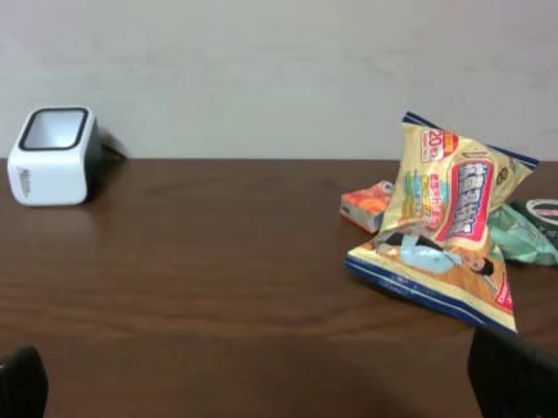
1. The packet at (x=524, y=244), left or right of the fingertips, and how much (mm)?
Right by 253 millimetres.
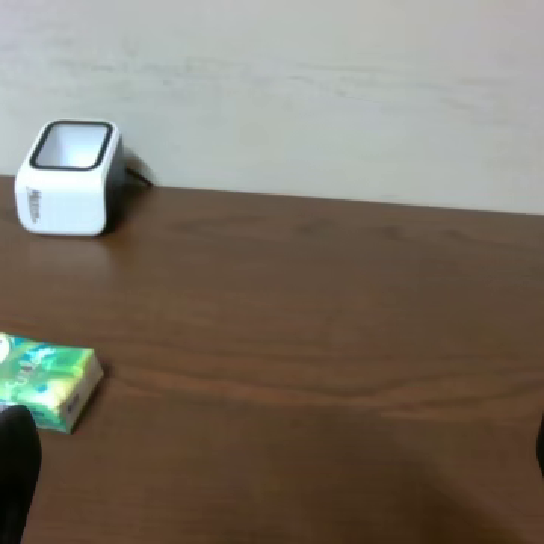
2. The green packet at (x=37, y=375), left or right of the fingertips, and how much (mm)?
Left by 143 millimetres.
